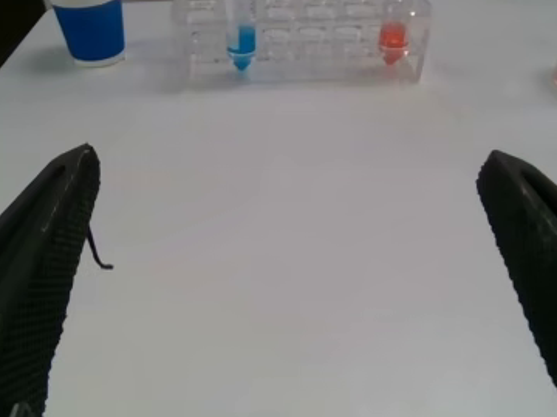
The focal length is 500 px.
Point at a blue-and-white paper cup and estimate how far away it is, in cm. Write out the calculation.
Position in the image: (84, 11)
Opposite edges: (57, 15), (121, 11)
Size in pixels = sqrt((121 - 57)^2 + (15 - 11)^2) = 64 px
Physical size: about 6.3 cm
Distance from the camera = focal length * physical size / size in pixels = 500 * 6.3 / 64 = 49.2 cm
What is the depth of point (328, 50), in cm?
47.7
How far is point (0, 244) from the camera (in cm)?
8.5
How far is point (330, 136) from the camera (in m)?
0.419
